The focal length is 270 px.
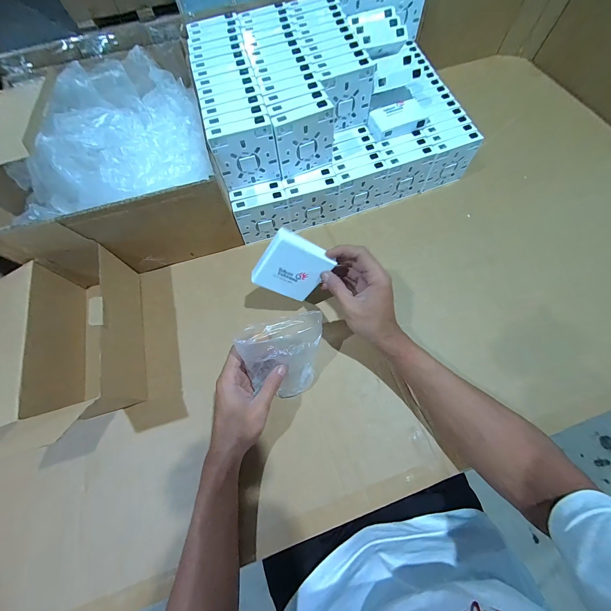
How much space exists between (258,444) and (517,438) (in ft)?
1.00

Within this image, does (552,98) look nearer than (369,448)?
No

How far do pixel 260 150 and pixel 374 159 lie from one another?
0.622 feet

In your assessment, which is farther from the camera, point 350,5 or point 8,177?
point 350,5

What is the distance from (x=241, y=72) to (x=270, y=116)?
105 millimetres

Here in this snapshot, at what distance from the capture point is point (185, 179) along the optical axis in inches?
16.87

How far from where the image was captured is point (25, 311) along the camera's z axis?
1.141 feet

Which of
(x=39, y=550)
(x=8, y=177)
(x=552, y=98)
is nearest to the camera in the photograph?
(x=39, y=550)

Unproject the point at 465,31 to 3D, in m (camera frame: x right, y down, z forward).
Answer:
(0.403, -0.687, 0.679)

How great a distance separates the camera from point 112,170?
1.184 ft

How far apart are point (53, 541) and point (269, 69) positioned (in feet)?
2.28

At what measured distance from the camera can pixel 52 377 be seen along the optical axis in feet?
1.17

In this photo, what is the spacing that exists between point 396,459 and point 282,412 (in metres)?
0.16

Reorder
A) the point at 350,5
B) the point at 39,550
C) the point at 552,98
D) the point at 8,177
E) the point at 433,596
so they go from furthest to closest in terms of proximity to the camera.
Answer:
the point at 552,98
the point at 350,5
the point at 8,177
the point at 39,550
the point at 433,596

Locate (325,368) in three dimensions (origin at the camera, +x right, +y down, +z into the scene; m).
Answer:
(0.030, 0.093, 0.401)

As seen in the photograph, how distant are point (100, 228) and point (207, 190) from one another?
0.15 m

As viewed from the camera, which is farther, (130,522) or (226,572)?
(130,522)

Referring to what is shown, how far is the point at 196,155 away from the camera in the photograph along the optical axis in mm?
426

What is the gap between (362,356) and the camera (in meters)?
0.41

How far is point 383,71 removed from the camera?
0.43 m

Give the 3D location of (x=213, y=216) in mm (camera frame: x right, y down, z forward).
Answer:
(-136, -131, 398)

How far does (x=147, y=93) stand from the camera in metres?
0.48

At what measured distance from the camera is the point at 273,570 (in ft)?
1.37
